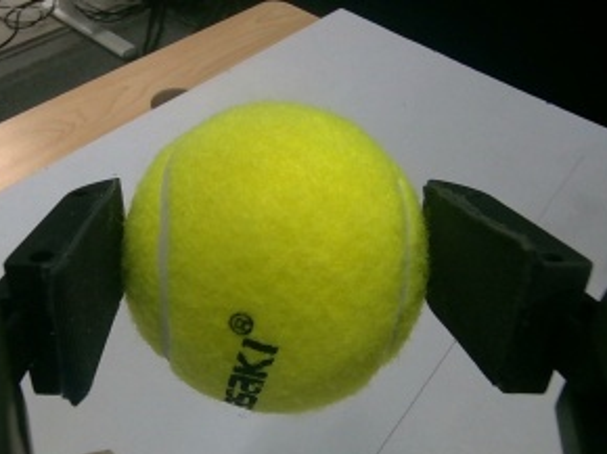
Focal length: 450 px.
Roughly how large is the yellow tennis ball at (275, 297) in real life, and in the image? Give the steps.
True size ≈ 6.8 cm
Edge pixels: (275, 101), (275, 411)
Size in pixels = 411 − 101 = 310 px
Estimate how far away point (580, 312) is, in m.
0.078
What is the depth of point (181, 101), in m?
0.407
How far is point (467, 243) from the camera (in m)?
0.092
